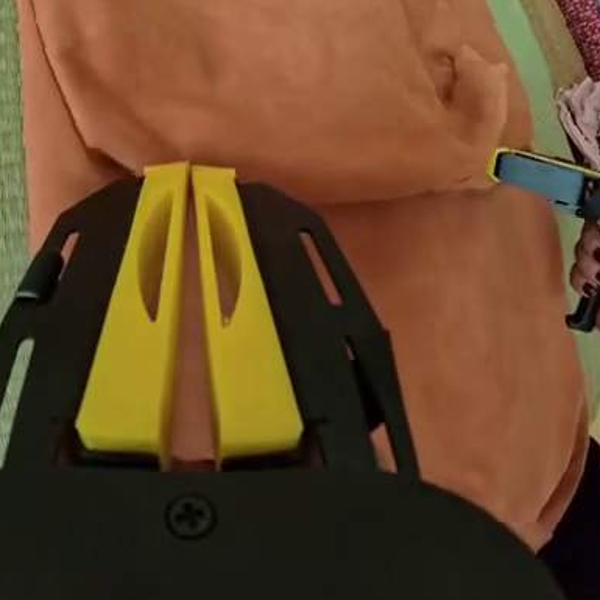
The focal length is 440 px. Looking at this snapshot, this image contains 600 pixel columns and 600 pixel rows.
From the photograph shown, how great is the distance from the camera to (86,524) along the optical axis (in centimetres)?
5.1

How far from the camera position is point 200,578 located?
5.0 centimetres

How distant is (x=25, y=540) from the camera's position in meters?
0.047

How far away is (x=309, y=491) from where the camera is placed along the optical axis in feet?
0.199

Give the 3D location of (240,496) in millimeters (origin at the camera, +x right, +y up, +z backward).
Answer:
(-7, -27, -58)

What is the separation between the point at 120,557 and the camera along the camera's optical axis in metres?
0.049

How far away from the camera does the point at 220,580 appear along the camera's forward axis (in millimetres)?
50

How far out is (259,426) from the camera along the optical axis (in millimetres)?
73

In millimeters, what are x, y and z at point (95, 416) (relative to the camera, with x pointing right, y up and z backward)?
(-32, -20, -66)

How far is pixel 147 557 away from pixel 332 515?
0.025 meters

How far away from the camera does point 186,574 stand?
0.050 meters

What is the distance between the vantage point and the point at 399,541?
0.190 ft

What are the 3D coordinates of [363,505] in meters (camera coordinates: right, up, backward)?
(0.010, -0.029, -0.060)
